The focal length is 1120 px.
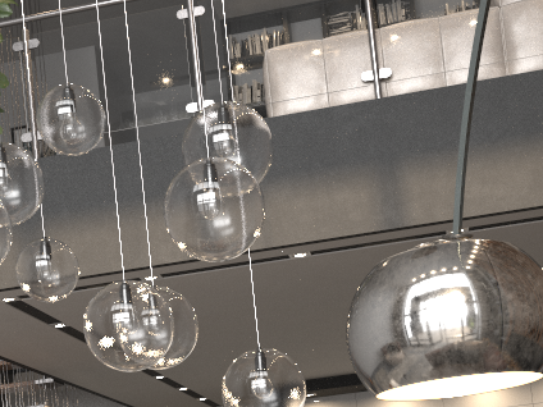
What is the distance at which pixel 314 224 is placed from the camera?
525 cm

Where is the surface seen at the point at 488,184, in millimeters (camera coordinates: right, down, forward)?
(958, -71, 5174)

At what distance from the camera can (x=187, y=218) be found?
260 centimetres

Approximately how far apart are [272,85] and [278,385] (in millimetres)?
2716

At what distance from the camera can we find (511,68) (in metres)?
5.44

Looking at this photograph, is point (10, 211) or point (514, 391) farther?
point (514, 391)

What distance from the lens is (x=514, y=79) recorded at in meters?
5.29

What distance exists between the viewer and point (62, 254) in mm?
3294

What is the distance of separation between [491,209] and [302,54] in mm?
1164

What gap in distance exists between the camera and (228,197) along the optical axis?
102 inches

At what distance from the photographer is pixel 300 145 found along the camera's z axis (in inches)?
211

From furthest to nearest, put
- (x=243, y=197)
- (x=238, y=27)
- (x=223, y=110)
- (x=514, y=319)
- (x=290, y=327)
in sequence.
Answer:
(x=290, y=327) > (x=238, y=27) > (x=223, y=110) > (x=243, y=197) > (x=514, y=319)

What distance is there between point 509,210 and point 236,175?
274 centimetres

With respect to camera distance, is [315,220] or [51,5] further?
[51,5]

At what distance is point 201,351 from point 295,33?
2689 millimetres

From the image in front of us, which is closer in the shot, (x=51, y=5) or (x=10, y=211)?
(x=10, y=211)

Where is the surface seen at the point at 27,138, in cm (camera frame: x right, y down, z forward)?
(-119, -31, 568)

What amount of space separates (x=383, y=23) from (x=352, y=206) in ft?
2.88

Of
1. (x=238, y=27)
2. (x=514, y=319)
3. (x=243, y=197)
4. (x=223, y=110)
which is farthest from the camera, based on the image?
(x=238, y=27)

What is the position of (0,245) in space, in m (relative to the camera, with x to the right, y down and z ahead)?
(-0.66, 0.10, 2.76)

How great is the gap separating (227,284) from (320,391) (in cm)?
378

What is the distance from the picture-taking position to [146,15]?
5.76 m

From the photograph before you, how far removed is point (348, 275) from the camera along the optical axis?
5963 mm
